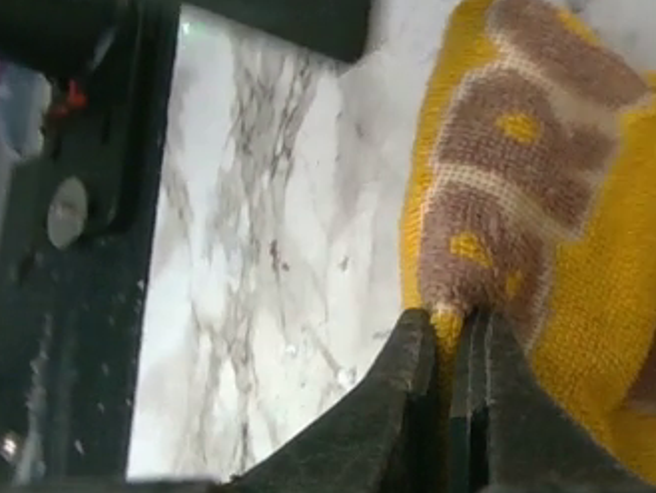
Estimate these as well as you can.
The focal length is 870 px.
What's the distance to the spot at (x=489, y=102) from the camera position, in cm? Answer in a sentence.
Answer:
The distance between the lens and the spot at (x=489, y=102) is 14.8 centimeters.
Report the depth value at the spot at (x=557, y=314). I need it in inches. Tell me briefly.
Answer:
The depth of the spot at (x=557, y=314) is 5.8 inches.
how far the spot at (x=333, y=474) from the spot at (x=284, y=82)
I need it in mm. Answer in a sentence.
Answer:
In the real scene, the spot at (x=333, y=474) and the spot at (x=284, y=82) are separated by 248 millimeters, point to point.
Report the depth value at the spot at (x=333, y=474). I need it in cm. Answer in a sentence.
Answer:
In this image, the depth of the spot at (x=333, y=474) is roughly 8.1 centimeters.
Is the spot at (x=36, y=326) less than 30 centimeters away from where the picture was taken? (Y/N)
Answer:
N
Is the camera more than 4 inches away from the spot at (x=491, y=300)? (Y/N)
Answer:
Y
